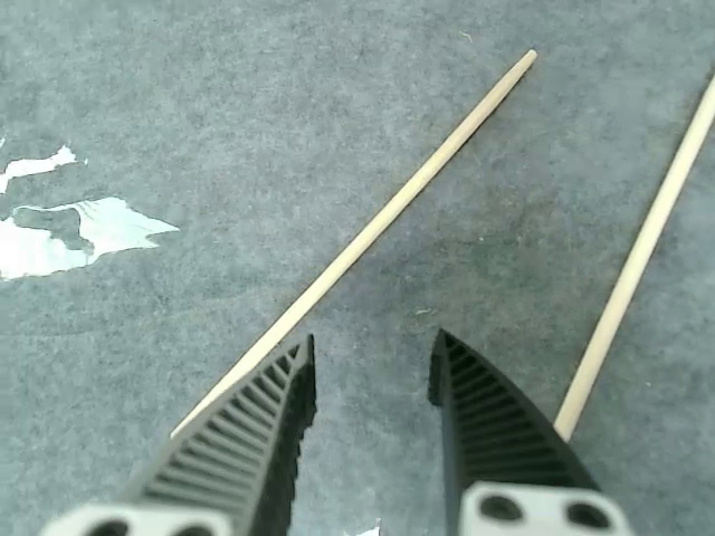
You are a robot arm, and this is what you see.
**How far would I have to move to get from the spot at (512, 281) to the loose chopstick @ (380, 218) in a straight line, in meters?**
0.045 m

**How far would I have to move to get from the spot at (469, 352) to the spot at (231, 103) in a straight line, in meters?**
0.106 m

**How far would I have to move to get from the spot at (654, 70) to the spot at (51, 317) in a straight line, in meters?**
0.207 m

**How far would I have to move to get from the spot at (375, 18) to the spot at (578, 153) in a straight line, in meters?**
0.075 m

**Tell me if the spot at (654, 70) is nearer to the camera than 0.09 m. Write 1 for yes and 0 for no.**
0

